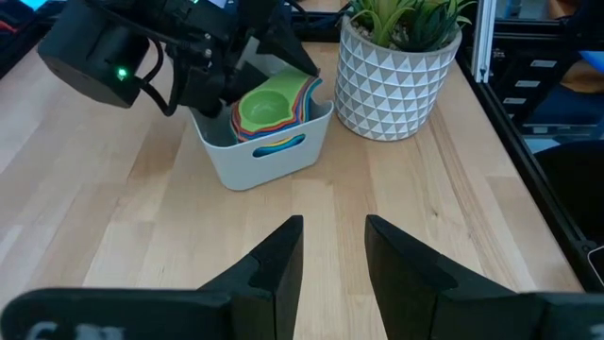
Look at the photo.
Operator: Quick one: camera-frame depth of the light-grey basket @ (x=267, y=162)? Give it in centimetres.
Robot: 31.2cm
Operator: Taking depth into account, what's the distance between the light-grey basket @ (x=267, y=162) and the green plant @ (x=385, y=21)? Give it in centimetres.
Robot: 18.3cm
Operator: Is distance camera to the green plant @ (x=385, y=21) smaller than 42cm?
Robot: yes
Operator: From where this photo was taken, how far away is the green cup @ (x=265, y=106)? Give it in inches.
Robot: 12.6in
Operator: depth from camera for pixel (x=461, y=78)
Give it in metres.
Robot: 0.495m
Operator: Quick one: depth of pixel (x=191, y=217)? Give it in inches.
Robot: 12.6in
